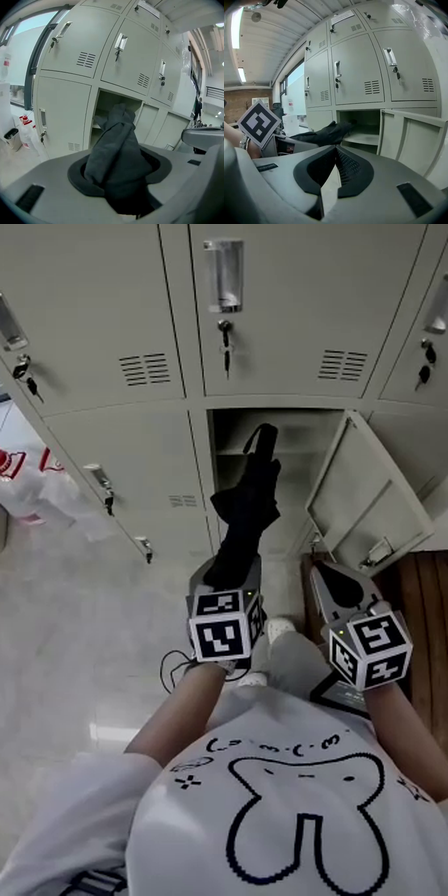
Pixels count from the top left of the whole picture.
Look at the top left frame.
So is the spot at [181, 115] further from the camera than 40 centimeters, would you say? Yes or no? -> no
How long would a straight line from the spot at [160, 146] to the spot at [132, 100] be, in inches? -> I get 13.7 inches.
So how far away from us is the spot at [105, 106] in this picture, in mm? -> 714 millimeters from the camera.
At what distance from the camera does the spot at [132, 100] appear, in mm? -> Estimated at 474 millimeters.
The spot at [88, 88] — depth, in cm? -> It's roughly 26.5 centimeters from the lens.
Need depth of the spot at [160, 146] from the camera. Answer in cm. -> Roughly 25.5 centimeters.
